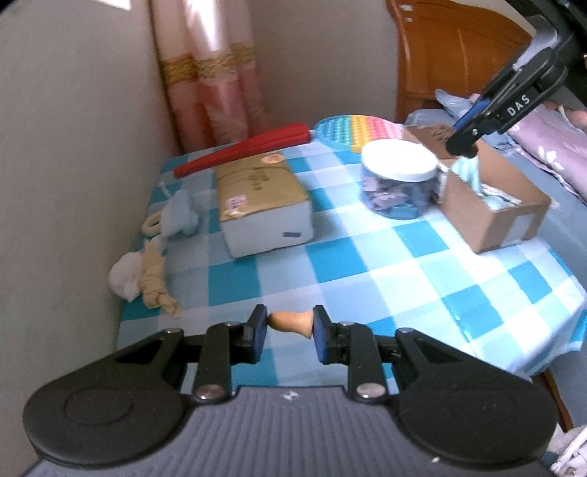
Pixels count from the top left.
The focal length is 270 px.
Estimate the distance between the camera and the cardboard box @ (492, 220). Measure in cm. Answer in a sentence.
Answer: The distance between the lens and the cardboard box @ (492, 220) is 23.4 cm.
Estimate the distance between the camera and the tan sponge @ (292, 323). Measure in cm. Answer in a sentence.
Answer: The distance between the lens and the tan sponge @ (292, 323) is 14.8 cm.
Estimate the distance between the camera and point (306, 120). Measure in cm. Answer in a sentence.
Answer: The distance between the lens and point (306, 120) is 119.9 cm.
Estimate the distance between the camera and point (440, 273). Measure in cm. Answer in a sentence.
Answer: The distance between the lens and point (440, 273) is 26.0 cm.
Estimate the distance between the camera and point (114, 372). Measure in cm. Answer in a sentence.
Answer: The distance between the lens and point (114, 372) is 5.8 cm.
Estimate the distance between the camera and point (187, 188). Measure in cm. Answer in a sentence.
Answer: The distance between the lens and point (187, 188) is 43.4 cm.
From the camera's point of view, is point (352, 102) more than 80 cm away? Return a boolean.
Answer: true
